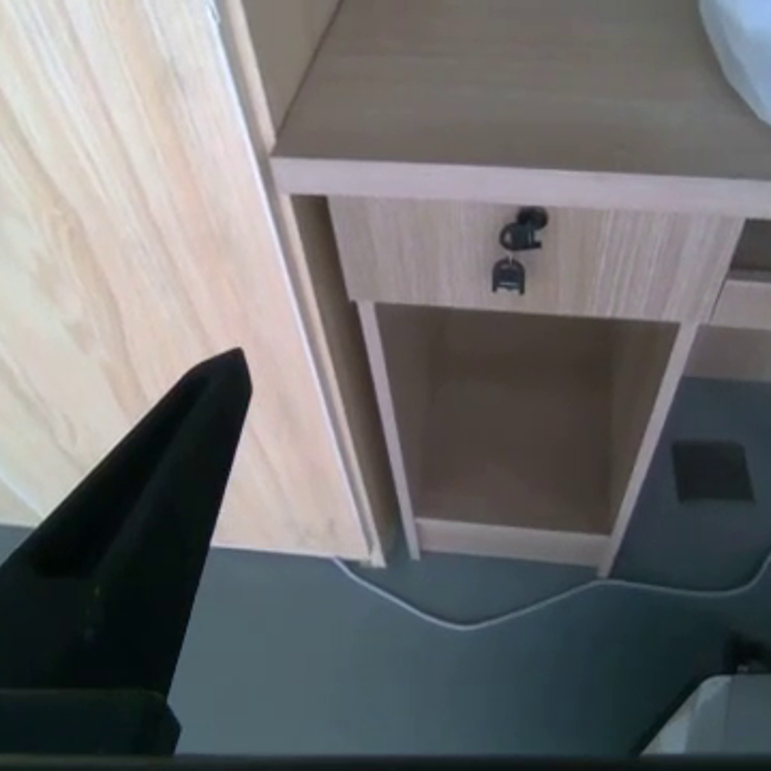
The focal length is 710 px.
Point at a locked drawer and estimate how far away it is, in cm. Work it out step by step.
Location: (433, 253)
Edge pixels: (341, 250), (724, 269)
Span in pixels = √((724 − 341)² + (269 − 250)²) = 383 px
Real span ≈ 28.6 cm
Distance from the camera = focal length × real span ÷ span in pixels = 710 × 28.6 ÷ 383 = 53.0 cm
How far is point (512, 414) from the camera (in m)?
1.019
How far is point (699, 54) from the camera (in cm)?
54.1
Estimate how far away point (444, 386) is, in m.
1.038
